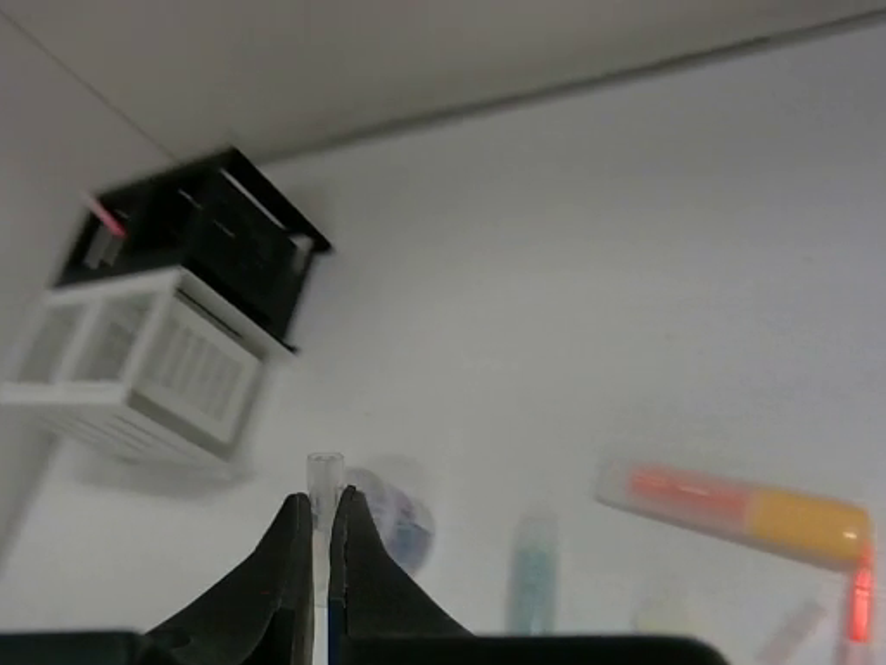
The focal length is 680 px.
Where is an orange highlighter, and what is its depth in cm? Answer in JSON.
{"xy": [822, 531], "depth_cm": 29.0}
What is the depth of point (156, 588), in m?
0.540
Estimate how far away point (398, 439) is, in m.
0.465
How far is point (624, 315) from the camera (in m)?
0.407
